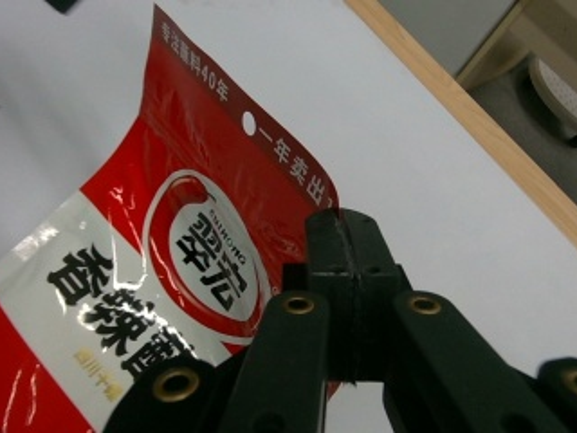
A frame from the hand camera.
Prompt: Can you tell if the surface at column 31, row 147 is closer to the camera than the surface at column 570, row 27? Write 1 for yes and 0 for no.
Response: 1

Prompt: Can you tell me whether the surface at column 338, row 60 or the surface at column 520, row 331 is closer to the camera? Reply in plain English.
Response: The surface at column 520, row 331, I think.

Prompt: is the surface at column 547, row 73 further away than 0.64 metres from cam
Write 1 for yes and 0 for no.
Response: 1

Prompt: Distance, the surface at column 547, row 73 to the surface at column 520, row 331? Reply in plain English.
Response: Straight line: 1.750 metres.

Prompt: Please report the distance between the lens and the surface at column 116, row 134. Reply in plain English.
Response: 0.267 metres or so.

Prompt: i need the depth for the surface at column 325, row 157
Reply in plain English.
Response: The camera is 0.313 metres from the surface at column 325, row 157.

Prompt: Can you measure the surface at column 116, row 134 to the surface at column 570, row 27? Reply in plain English.
Response: Best guess: 1.341 metres.

